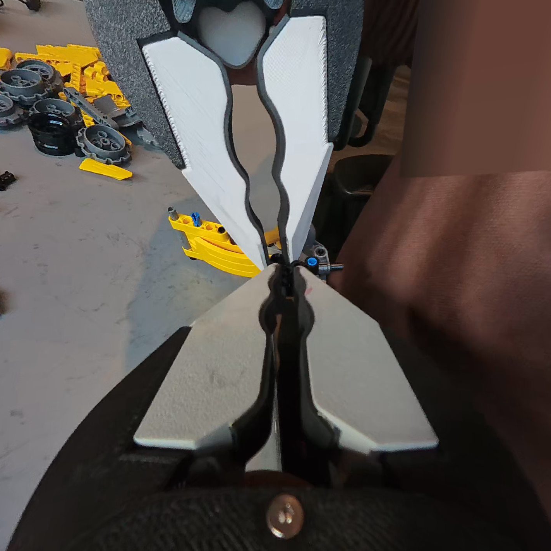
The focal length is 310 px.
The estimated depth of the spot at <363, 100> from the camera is 1031 millimeters.
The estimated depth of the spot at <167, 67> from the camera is 119 millimeters.
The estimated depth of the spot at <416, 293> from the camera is 158 millimeters.
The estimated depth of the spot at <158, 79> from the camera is 120 millimeters.
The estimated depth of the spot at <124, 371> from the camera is 184 millimeters.
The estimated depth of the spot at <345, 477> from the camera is 62 millimeters.
